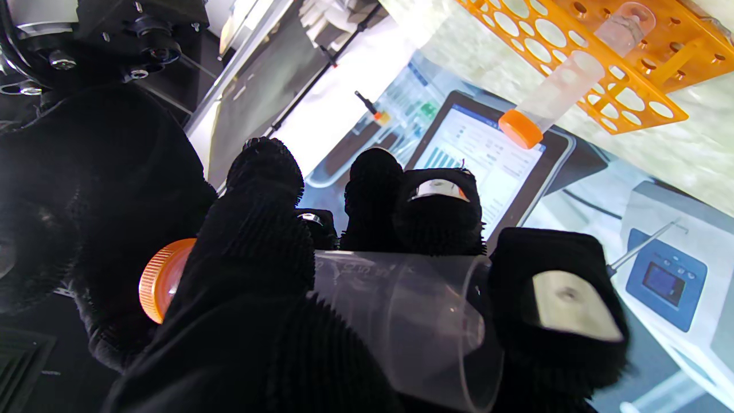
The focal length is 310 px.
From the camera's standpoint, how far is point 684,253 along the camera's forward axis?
0.482m

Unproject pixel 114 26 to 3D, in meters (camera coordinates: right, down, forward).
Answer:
(-0.112, -0.080, 0.138)

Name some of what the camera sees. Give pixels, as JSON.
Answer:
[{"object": "clear test tube", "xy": [401, 310]}]

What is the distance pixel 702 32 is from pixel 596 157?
0.504 meters

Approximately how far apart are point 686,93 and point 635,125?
6.2 centimetres

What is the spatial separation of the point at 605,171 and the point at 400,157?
519mm

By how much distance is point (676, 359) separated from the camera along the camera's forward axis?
428 millimetres

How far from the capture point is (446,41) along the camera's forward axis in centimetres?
66.5

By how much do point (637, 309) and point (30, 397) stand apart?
2.598 m

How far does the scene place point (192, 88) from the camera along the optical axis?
343.5 centimetres

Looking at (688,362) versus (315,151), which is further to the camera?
(315,151)

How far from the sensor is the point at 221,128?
7.014 feet

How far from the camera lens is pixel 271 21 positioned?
2633 mm

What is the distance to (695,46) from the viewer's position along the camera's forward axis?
20.1 centimetres

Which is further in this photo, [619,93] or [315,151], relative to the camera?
[315,151]

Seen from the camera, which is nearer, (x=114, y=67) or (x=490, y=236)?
(x=114, y=67)

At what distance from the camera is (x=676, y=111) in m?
0.202

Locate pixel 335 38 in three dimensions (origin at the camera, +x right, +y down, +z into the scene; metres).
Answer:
(-0.136, -0.819, 1.532)
